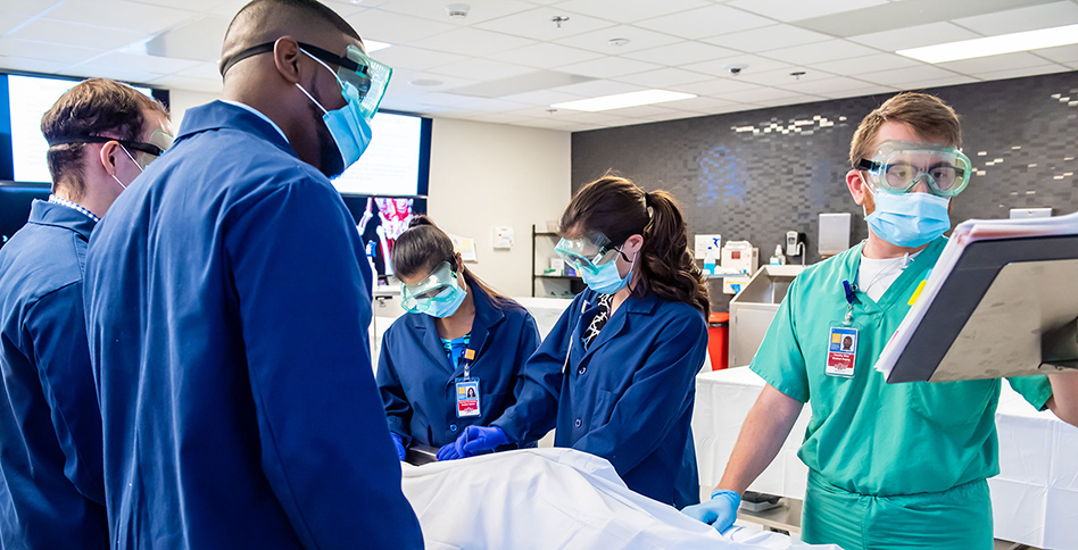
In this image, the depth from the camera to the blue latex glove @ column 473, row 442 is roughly 1.99 metres.
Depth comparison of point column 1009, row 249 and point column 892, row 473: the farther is point column 892, row 473.
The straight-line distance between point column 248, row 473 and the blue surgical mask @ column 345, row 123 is 0.48 metres.
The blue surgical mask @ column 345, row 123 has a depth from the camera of 1.34 metres.
